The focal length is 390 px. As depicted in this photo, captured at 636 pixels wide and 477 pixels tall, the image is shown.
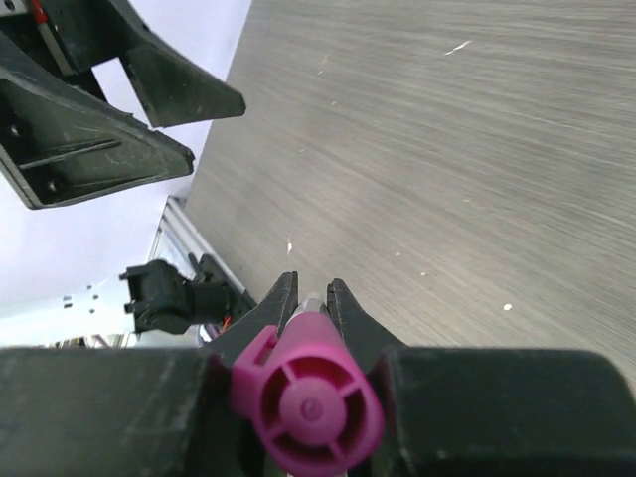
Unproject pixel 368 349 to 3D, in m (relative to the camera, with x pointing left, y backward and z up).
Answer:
(-0.010, -0.079, -0.023)

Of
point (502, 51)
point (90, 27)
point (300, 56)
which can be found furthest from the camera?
point (300, 56)

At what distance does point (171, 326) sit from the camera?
50.4cm

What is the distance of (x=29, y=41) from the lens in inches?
8.44

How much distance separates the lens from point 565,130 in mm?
290

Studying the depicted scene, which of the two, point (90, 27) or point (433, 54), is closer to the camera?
point (90, 27)

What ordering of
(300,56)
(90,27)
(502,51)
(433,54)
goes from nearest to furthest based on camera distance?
(90,27) → (502,51) → (433,54) → (300,56)

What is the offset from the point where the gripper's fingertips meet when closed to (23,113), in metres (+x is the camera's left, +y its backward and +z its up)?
(0.136, -0.031, 0.076)

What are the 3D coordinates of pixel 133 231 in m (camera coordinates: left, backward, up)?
(0.378, -0.788, 0.014)

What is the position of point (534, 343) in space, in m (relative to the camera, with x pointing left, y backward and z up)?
(-0.163, -0.292, -0.080)

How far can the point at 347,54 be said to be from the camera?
1.524 feet

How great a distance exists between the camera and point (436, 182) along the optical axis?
1.192 ft

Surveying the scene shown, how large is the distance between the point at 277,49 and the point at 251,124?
11.6cm

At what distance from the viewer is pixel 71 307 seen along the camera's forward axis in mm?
450

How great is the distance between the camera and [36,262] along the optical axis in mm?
702

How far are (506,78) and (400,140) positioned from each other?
0.359 ft

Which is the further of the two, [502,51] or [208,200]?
[208,200]

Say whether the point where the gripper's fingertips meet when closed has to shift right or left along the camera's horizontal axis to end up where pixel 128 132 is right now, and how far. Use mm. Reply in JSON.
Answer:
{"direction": "left", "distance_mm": 88}

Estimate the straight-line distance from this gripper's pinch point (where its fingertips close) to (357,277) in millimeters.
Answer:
278

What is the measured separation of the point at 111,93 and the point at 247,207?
305 mm

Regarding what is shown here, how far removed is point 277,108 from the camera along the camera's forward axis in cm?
55.6

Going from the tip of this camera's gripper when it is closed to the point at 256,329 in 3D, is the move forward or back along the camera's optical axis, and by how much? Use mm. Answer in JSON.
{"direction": "back", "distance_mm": 58}

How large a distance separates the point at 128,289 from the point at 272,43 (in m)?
0.405

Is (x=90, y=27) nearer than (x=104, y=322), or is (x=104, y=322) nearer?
(x=90, y=27)

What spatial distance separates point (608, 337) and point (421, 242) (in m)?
0.160

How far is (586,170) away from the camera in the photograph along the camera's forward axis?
27.8 centimetres

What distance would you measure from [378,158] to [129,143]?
280mm
